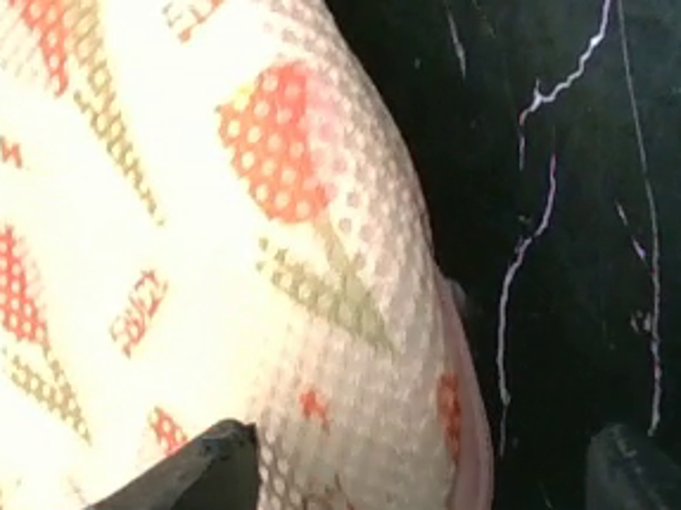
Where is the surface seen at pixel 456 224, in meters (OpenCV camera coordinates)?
(0.021, -0.005, 0.181)

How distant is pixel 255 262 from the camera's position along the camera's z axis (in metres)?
0.148

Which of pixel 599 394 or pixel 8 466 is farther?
pixel 8 466

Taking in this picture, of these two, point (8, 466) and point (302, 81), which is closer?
point (302, 81)

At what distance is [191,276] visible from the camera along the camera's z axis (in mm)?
159

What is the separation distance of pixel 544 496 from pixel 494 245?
0.045 metres

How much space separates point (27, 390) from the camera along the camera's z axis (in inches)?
7.84

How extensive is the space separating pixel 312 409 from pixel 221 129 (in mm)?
41

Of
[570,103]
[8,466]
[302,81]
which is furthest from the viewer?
[8,466]

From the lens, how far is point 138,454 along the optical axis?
183 millimetres

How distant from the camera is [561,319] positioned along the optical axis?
0.170 m

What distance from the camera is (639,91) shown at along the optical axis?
0.156 meters

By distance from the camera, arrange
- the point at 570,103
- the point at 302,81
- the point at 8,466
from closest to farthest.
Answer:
the point at 302,81
the point at 570,103
the point at 8,466

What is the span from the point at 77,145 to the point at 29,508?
7.7 centimetres

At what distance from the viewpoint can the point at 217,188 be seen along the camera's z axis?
149 mm

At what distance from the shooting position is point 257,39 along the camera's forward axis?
14.5 centimetres

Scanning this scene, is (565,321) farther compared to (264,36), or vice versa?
(565,321)

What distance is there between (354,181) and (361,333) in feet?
0.067

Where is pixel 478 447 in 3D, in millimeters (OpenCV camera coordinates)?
(20, 28, 149)

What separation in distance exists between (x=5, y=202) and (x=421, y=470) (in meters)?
0.090

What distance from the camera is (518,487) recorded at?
181 mm

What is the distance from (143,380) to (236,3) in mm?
67

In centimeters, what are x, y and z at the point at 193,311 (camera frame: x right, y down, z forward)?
(-2.2, 0.9, 16.1)
